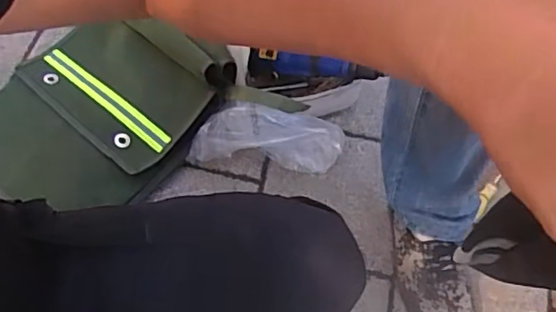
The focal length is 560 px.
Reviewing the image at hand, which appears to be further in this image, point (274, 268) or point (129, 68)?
point (129, 68)

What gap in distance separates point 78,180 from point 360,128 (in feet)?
1.651

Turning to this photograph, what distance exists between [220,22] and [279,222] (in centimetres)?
32.4

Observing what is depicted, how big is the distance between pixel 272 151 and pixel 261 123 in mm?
92

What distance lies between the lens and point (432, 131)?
71.2cm

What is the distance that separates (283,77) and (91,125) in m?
0.347

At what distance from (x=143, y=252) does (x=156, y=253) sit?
13mm

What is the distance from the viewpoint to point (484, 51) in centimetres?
20.6

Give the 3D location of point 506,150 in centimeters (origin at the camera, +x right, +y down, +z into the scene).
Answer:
(8.4, -0.2, 20.7)

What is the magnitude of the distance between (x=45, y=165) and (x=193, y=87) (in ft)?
0.916

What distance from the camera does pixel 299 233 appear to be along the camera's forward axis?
584 mm

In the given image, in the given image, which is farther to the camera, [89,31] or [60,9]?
[89,31]

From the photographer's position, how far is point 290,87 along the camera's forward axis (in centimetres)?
103.8

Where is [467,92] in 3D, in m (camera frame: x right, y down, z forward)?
(0.072, -0.024, 0.212)

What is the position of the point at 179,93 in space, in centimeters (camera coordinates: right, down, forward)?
(-16.8, -10.7, 95.5)

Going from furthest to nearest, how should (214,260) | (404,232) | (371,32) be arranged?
(404,232) > (214,260) > (371,32)

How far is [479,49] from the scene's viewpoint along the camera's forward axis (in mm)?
208

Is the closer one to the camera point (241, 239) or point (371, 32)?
point (371, 32)

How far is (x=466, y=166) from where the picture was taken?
742mm

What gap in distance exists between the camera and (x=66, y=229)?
54.8cm

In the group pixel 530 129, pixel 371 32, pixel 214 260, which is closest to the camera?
pixel 530 129

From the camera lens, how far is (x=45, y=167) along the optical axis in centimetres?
93.1

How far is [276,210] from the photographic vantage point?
0.622m
